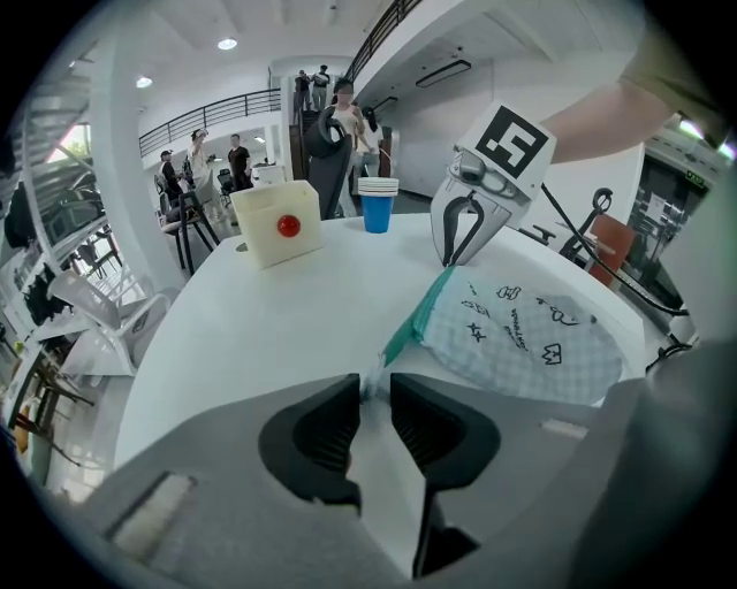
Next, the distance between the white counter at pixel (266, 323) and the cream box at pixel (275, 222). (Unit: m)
About 0.133 m apart.
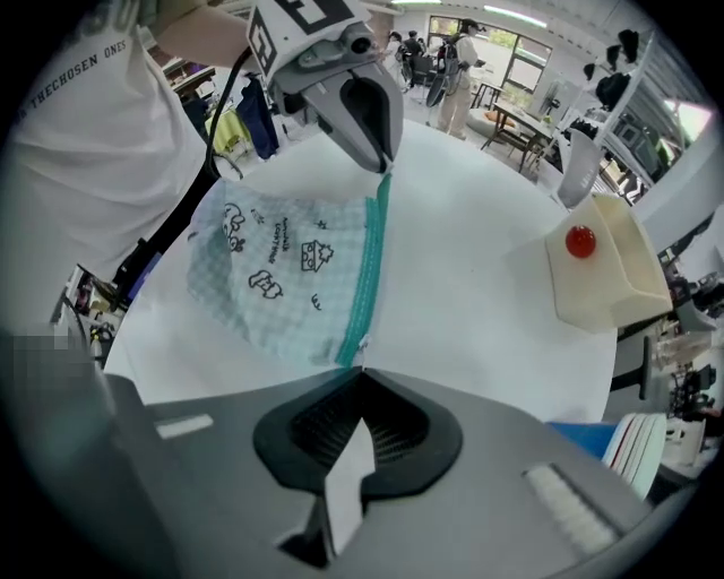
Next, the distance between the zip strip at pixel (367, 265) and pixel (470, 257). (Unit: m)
About 0.096 m apart.
